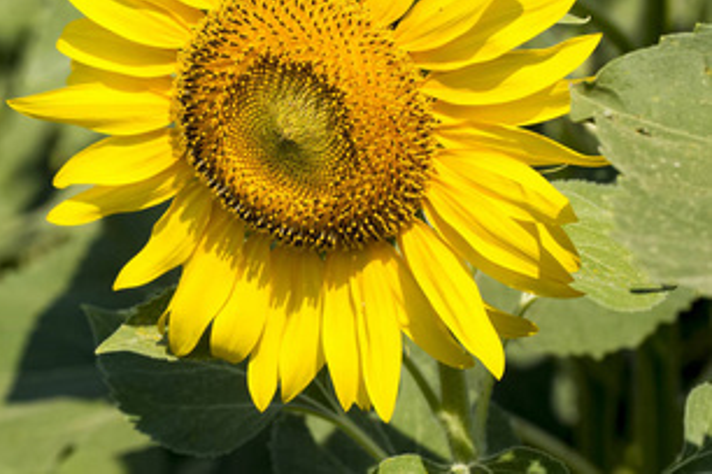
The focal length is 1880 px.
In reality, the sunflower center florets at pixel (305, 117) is 4 in wide.
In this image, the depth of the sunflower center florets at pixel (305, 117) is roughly 24 in.
